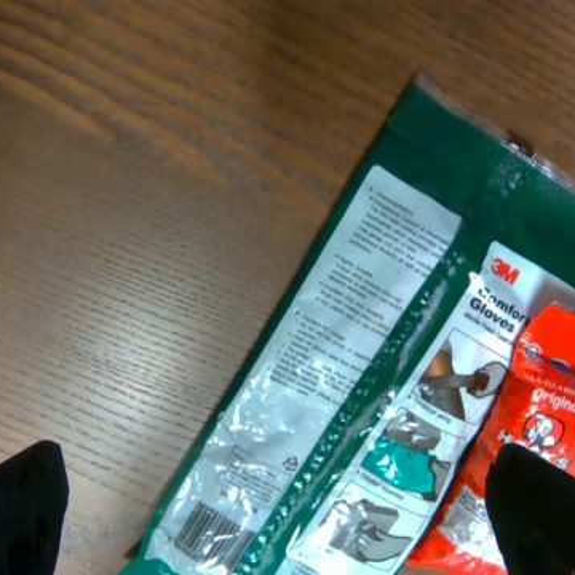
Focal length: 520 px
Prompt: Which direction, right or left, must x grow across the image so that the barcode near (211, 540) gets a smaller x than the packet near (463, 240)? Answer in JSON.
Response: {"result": "right"}

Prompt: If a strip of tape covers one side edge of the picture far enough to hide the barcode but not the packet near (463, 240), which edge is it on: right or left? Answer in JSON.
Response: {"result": "left"}

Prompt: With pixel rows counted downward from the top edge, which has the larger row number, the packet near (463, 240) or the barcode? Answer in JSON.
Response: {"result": "the barcode"}

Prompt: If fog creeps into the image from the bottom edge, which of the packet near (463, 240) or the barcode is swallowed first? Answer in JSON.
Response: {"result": "the barcode"}

